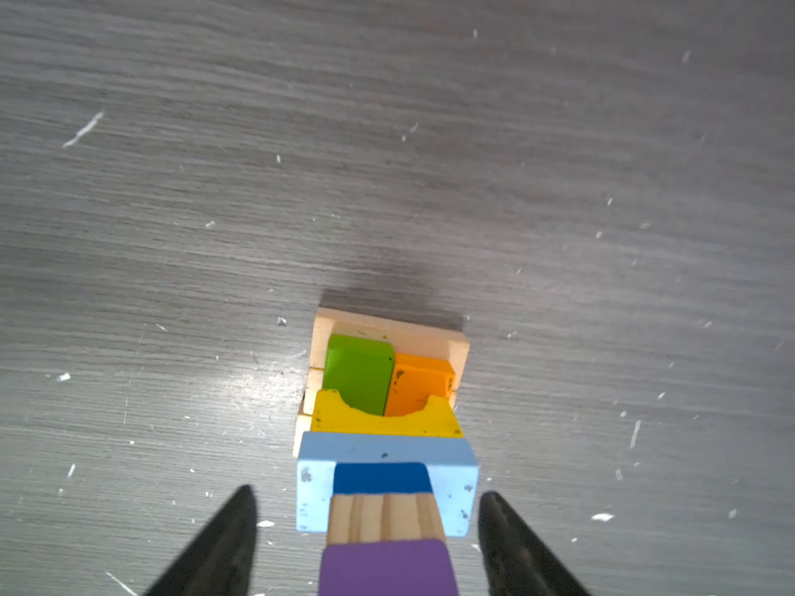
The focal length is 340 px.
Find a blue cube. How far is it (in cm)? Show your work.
Location: (381, 478)
Endpoints: (333, 479), (429, 477)
Apparent size = √((429 − 333)² + (479 − 477)²) = 96 px
Actual size ≈ 2.9 cm
Depth = focal length × actual size / apparent size = 340 × 2.9 / 96 = 10.3 cm
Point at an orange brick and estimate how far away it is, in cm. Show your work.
Location: (419, 381)
Endpoints: (390, 383), (451, 394)
Apparent size = √((451 − 390)² + (394 − 383)²) = 62 px
Actual size ≈ 2.8 cm
Depth = focal length × actual size / apparent size = 340 × 2.8 / 62 = 15.4 cm
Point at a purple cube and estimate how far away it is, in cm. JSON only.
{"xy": [387, 576], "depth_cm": 7.5}
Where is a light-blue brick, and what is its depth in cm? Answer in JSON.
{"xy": [385, 447], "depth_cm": 12.0}
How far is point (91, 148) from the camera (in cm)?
15.1
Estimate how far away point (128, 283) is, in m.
0.17
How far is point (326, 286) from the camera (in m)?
0.17
